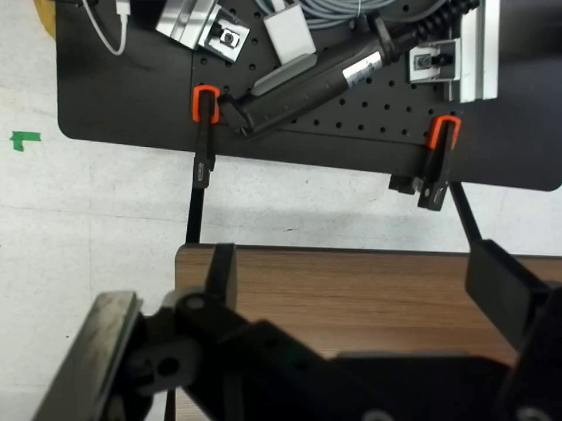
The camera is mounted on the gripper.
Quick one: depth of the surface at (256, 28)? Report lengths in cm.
Estimated at 44.5 cm.
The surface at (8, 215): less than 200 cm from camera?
yes
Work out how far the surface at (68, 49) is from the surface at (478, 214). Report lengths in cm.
The distance is about 118.5 cm.
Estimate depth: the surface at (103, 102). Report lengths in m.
0.466 m, roughly.
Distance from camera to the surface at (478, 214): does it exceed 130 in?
no
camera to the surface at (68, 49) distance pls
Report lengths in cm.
About 44.8 cm from the camera.
